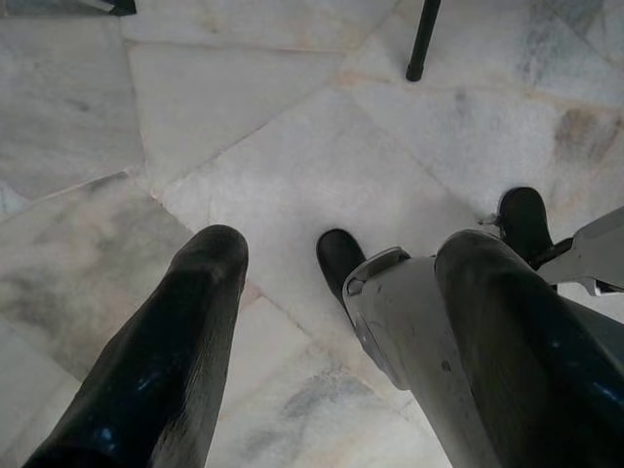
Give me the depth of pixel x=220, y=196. Approximately 56.7cm.
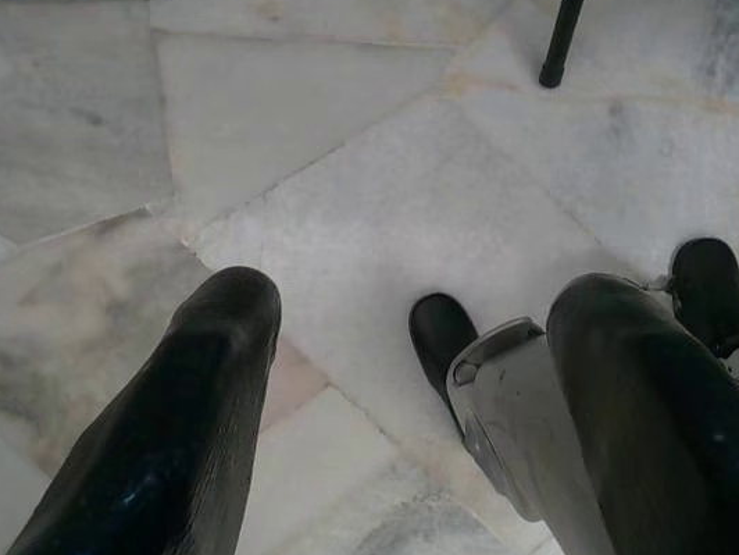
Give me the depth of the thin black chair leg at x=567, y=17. Approximately 50.2cm.
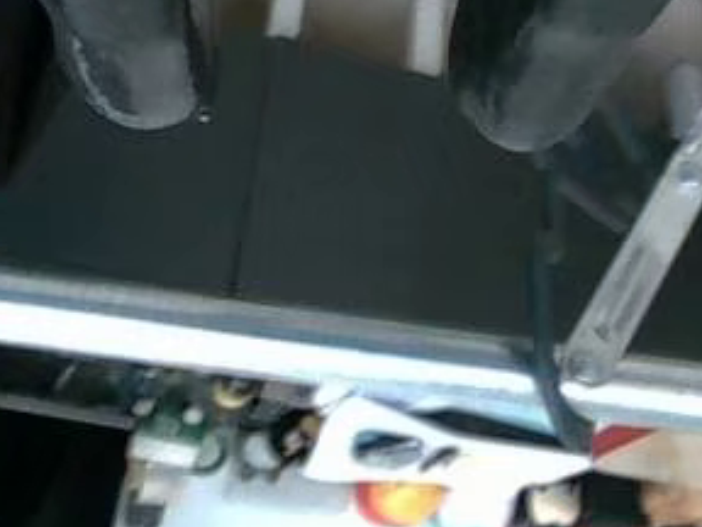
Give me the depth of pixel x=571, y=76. Approximately 8.3cm.
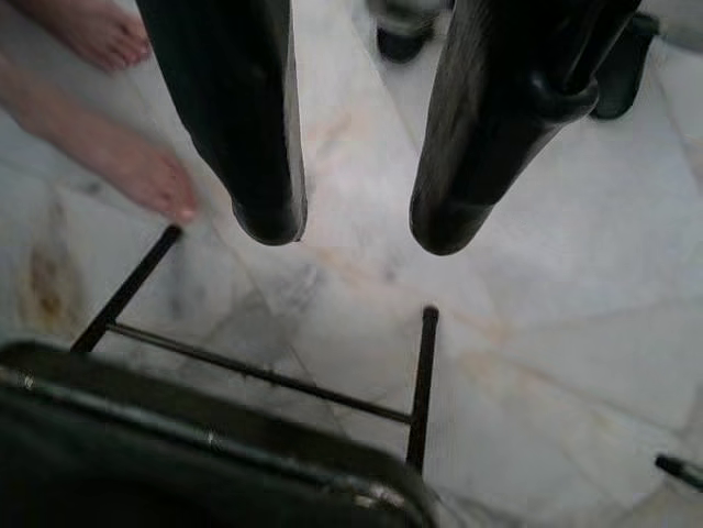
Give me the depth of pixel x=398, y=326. Approximately 63.5cm.
